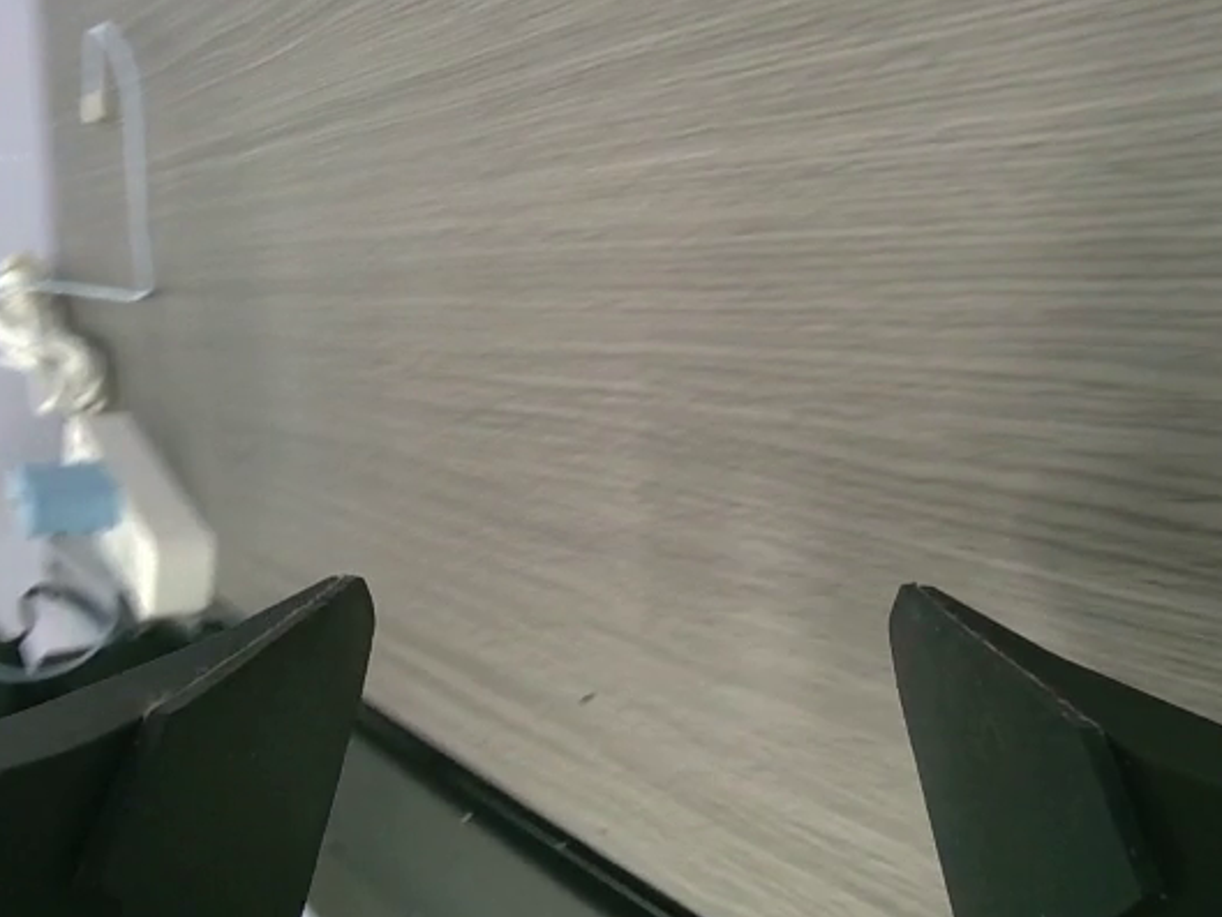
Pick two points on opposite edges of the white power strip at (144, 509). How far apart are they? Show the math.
Real size ≈ 5.8 cm
Edge pixels: (96, 537), (182, 488)
Apparent size = √((182 - 96)² + (537 - 488)²) = 99 px
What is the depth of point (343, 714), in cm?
13.8
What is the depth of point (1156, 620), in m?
0.156
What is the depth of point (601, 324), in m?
0.247
